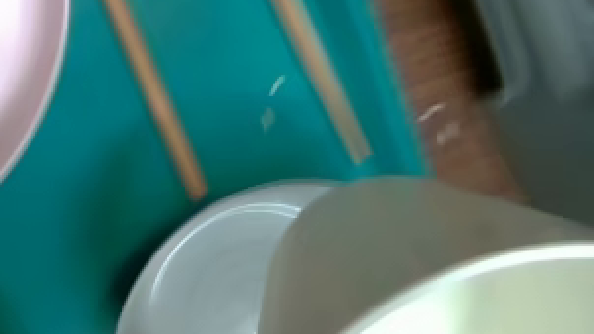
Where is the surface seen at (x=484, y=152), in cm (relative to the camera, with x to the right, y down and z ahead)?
(8.0, -0.6, 28.0)

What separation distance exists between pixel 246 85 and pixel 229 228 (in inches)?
2.10

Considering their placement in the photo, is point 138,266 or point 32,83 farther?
point 138,266

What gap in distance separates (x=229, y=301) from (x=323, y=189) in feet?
0.183

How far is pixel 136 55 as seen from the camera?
223mm

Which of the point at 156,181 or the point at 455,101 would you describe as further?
the point at 455,101

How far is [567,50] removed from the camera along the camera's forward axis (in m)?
0.220

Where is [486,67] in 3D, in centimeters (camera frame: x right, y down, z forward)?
(7.8, -4.1, 27.3)

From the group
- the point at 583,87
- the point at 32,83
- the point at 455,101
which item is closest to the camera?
the point at 32,83

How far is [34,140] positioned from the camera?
0.217 meters

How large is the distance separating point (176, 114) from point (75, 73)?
3.8 cm

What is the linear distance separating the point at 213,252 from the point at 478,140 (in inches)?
4.90

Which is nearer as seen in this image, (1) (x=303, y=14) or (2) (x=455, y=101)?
(1) (x=303, y=14)

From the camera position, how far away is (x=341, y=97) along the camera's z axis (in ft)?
0.816

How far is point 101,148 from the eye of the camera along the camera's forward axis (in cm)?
22.5

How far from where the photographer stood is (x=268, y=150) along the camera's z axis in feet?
0.801

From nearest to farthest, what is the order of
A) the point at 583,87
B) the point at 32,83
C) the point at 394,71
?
1. the point at 32,83
2. the point at 583,87
3. the point at 394,71

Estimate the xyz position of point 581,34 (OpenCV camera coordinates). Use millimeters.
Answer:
(90, -42, 211)

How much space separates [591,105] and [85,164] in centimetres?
17.6

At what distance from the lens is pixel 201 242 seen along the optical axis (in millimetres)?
229

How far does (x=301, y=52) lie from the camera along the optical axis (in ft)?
0.792

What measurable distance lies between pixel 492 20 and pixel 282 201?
10.1 cm

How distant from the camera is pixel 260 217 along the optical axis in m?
0.235
